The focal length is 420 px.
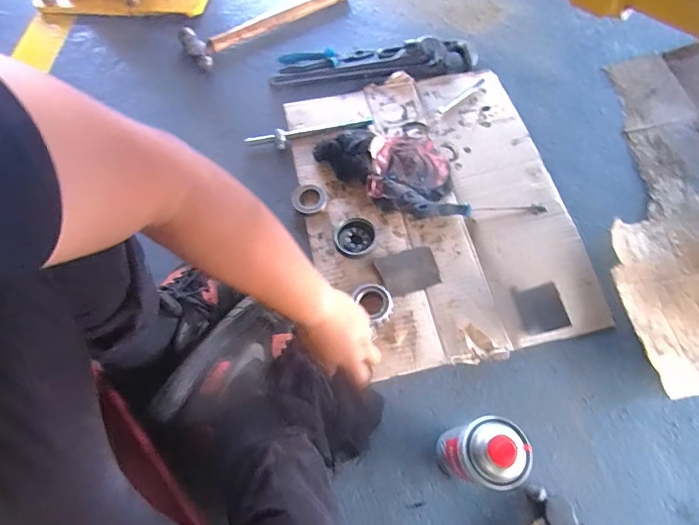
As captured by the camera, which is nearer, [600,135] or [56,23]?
[600,135]

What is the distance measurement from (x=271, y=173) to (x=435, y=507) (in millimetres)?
607

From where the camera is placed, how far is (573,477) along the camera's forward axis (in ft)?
1.841

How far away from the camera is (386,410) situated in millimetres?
614

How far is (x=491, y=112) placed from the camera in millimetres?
814

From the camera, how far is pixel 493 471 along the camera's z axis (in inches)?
16.06

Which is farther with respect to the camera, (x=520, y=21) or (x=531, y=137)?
(x=520, y=21)

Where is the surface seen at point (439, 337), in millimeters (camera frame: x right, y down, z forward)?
(139, 115, 652)

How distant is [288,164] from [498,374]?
0.517 m

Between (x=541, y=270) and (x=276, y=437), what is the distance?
0.479 metres

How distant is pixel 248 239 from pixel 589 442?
0.544 m

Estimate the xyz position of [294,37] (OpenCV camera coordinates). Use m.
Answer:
(-0.125, -0.509, 0.956)

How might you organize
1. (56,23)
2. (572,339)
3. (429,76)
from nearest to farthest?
(572,339), (429,76), (56,23)

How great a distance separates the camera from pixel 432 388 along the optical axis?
0.627m

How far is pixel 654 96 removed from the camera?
83.4cm

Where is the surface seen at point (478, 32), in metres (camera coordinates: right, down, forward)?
(0.289, -0.514, 0.946)

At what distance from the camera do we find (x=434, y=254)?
708 mm

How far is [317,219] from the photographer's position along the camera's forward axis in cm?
74.2

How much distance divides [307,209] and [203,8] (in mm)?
642

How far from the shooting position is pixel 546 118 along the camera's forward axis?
0.823 m

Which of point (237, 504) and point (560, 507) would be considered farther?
point (560, 507)

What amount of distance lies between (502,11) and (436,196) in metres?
0.527

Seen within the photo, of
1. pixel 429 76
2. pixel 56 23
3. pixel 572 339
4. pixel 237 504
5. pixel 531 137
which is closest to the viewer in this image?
pixel 237 504
